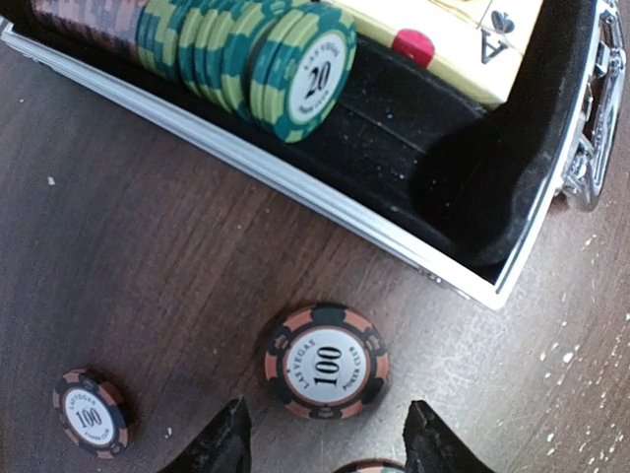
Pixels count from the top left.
Query: Distance and direction, both horizontal and vertical, from the gripper's aim to the chip located at (327,360)?
Result: 0.0 cm left; 1.1 cm up
Query: At what distance from the camera does the chip located at (327,360) appear?
Result: 10.2 cm
